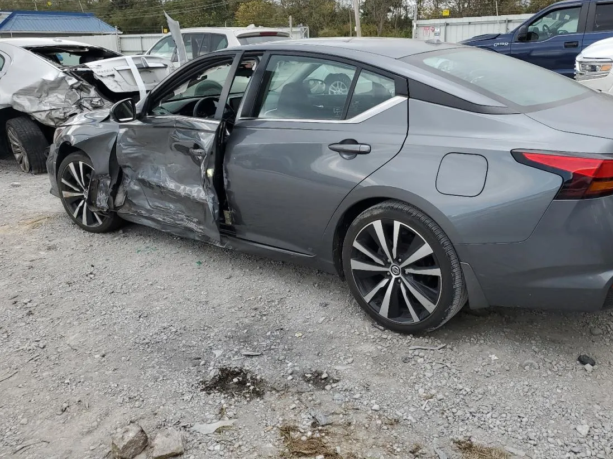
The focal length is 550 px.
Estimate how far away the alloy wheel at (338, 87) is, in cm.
317.6
